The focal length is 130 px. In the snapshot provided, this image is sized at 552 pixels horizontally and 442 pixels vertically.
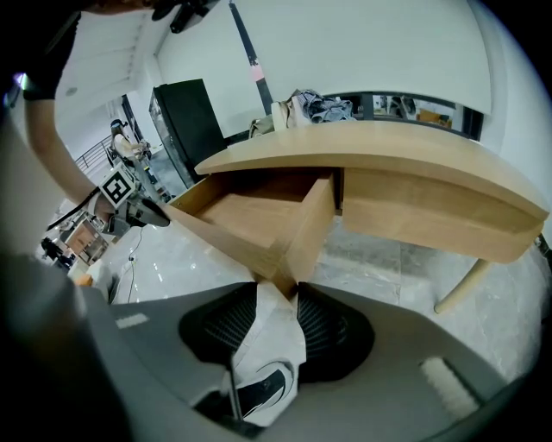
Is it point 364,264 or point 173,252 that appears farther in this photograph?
point 173,252

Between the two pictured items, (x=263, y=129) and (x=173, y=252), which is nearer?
(x=173, y=252)

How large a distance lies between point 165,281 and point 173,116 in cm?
106.2

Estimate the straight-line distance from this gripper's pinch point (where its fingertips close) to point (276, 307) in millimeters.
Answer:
395

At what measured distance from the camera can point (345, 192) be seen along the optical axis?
165 mm

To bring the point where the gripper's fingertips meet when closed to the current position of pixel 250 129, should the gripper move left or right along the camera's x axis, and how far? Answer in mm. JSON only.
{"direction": "left", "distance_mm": 229}

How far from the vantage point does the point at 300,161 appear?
0.150 m

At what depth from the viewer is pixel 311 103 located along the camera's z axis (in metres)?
0.603

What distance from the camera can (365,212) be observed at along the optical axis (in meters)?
0.167

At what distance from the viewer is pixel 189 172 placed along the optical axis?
2.707 ft

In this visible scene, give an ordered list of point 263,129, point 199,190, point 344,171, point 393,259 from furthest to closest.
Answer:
1. point 263,129
2. point 393,259
3. point 199,190
4. point 344,171

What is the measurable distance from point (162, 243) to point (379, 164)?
137.1 cm

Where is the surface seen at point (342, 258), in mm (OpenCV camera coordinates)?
(258, 163, 471)

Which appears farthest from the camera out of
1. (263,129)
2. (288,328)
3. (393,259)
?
(263,129)

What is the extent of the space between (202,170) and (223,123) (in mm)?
1475

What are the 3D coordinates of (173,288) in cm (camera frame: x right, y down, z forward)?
(-56.8, 38.9, 54.0)

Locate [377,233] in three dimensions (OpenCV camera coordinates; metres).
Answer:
(0.158, 0.025, 0.176)

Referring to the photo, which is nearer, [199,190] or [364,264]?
[199,190]

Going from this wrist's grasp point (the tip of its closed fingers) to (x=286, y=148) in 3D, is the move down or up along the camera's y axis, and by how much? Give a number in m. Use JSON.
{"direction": "up", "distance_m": 0.156}

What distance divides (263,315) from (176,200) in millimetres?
444

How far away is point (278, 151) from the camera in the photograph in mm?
181

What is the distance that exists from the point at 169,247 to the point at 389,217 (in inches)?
48.00

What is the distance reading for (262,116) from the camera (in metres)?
1.037

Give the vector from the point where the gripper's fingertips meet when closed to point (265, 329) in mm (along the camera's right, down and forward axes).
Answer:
(-35, 320, 246)

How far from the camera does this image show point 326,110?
64.8 centimetres

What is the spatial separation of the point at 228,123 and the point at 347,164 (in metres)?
1.649

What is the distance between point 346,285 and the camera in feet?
1.290
